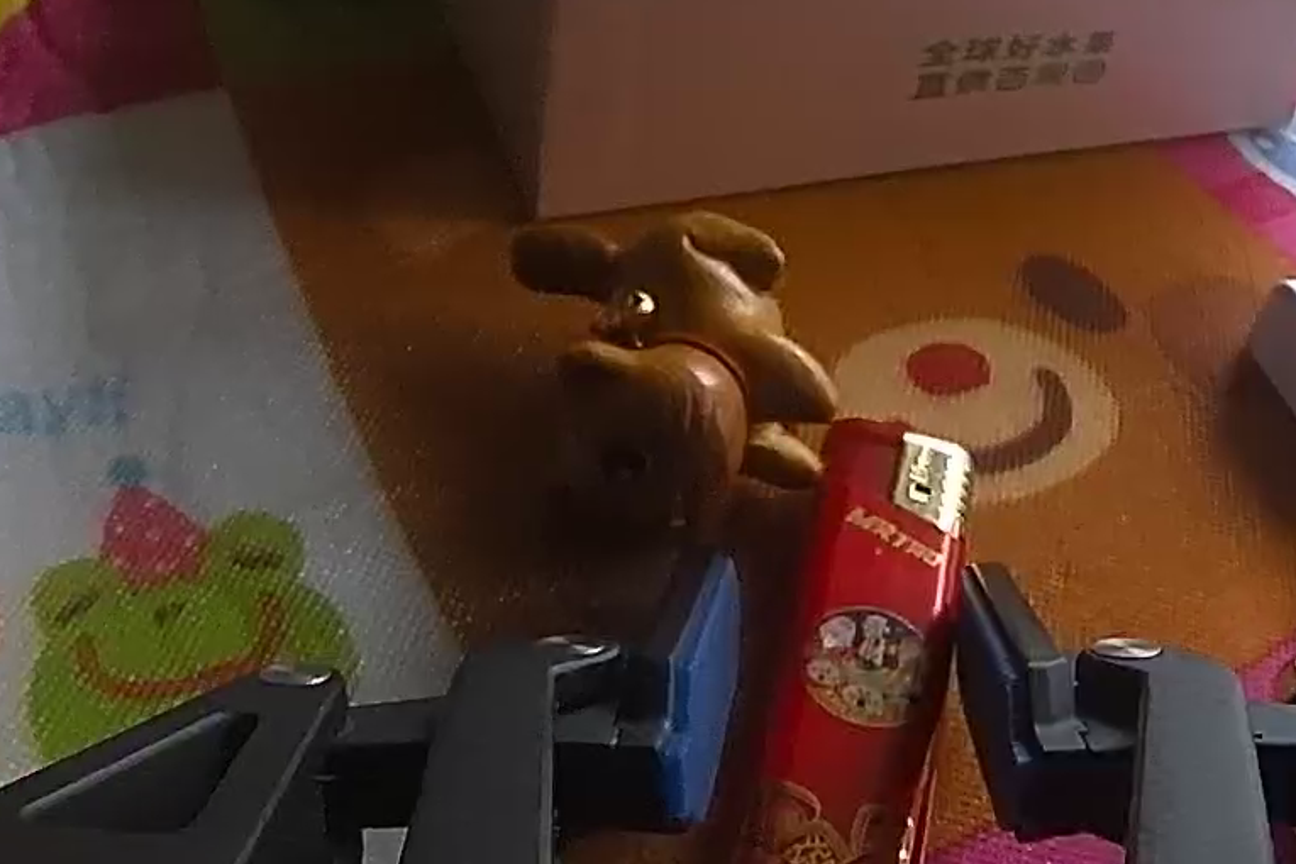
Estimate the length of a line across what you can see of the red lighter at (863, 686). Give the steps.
True size ~ 1.7 cm
Opposite edges: (782, 672), (942, 701)
Size in pixels = sqrt((942 - 782)**2 + (701 - 672)**2) = 163 px
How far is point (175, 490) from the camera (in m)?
0.17
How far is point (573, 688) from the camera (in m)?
0.10
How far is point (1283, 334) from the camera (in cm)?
23.3
